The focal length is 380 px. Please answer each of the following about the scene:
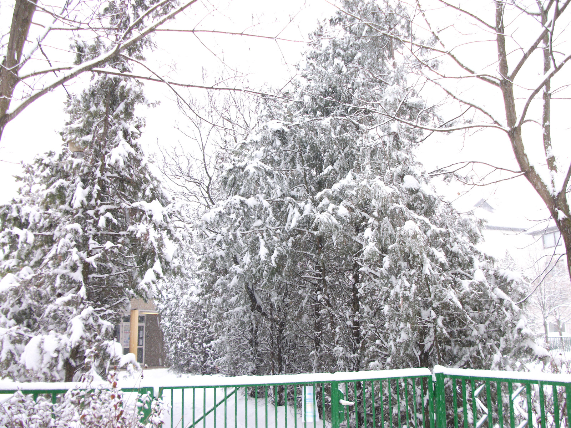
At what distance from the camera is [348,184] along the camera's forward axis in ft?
25.2

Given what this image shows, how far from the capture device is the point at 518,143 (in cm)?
443

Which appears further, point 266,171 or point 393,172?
point 266,171

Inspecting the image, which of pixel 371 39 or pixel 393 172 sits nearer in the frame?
pixel 393 172

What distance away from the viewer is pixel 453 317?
6.23 meters

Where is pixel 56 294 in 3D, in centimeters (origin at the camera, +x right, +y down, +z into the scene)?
(-409, 143, 686)

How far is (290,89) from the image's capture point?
31.5 ft

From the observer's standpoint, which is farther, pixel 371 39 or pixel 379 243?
pixel 371 39

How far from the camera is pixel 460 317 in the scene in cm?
611

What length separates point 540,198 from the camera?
15.5ft

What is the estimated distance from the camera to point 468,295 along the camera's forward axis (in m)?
6.02

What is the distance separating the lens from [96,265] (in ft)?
22.6

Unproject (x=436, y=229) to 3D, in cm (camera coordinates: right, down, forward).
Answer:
(243, 25, 616)

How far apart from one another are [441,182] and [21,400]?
8.22 m

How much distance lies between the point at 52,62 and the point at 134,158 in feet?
11.0

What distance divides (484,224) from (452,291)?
2.56m

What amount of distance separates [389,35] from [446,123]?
1.39 metres

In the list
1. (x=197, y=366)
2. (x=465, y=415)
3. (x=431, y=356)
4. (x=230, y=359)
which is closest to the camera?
(x=465, y=415)

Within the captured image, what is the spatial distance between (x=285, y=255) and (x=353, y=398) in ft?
10.5

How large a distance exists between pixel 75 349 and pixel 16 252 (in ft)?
7.57

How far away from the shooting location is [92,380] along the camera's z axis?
124 inches

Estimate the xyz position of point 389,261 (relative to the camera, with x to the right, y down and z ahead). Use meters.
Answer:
(1.68, 0.77, 6.16)

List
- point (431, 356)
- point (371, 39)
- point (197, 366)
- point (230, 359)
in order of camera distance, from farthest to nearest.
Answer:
1. point (197, 366)
2. point (230, 359)
3. point (371, 39)
4. point (431, 356)
